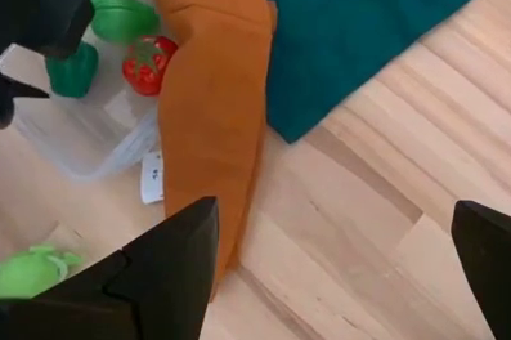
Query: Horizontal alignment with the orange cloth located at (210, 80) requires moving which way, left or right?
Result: Left, I think.
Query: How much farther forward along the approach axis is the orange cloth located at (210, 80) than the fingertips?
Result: Something like 8.6 in.
